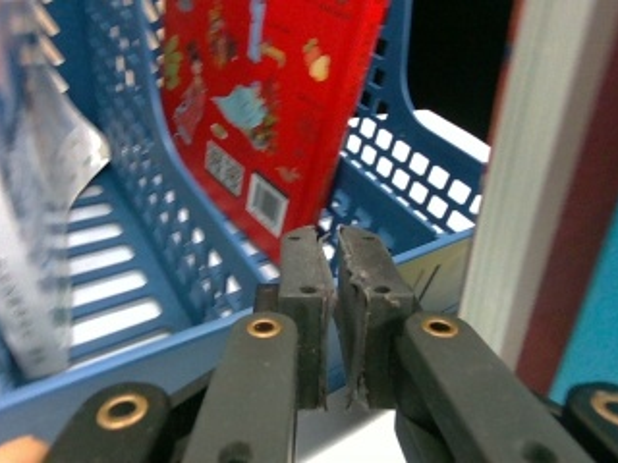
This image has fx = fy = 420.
depth reading for the spot at pixel (325, 180):
22 centimeters
the spot at pixel (165, 60) z distance from camera:
30 centimeters
the spot at pixel (416, 338) vs the spot at pixel (273, 81) farther:
The spot at pixel (273, 81)
the spot at pixel (82, 272) z-depth:
23 centimeters
lens-to-spot at pixel (20, 70) distance:
18 centimeters
straight-line distance the spot at pixel (82, 272) to the spot at pixel (20, 70):
11 centimeters
the spot at pixel (68, 209) camera depth:
27 centimeters
